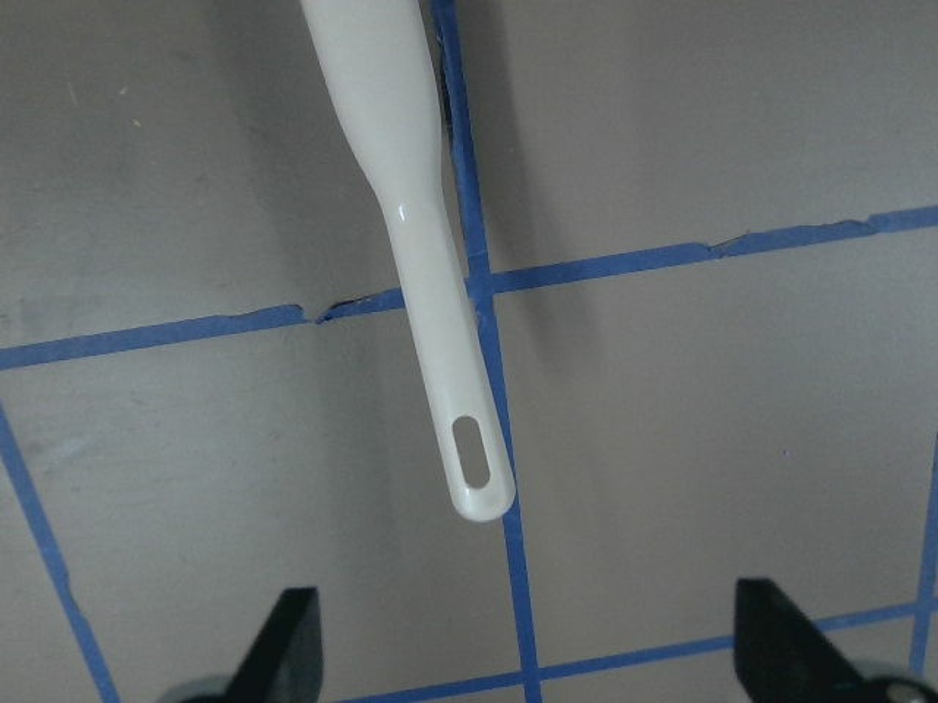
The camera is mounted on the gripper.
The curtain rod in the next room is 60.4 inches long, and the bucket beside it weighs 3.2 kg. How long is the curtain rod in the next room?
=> The curtain rod is 60.4 inches long.
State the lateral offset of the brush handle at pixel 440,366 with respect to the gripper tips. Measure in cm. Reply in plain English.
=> Estimate: 2.4 centimeters left.
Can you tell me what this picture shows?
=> A long white handle with a slot near its end lies on a grey surface marked with blue lines, with dark, blurry gripper fingers at the bottom edge.
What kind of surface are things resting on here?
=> It is a flat grey surface divided by a grid of blue lines that look like tape.
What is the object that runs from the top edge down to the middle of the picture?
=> It is a smooth white handle with a rounded end and an oblong hole, probably part of a utensil or brush.
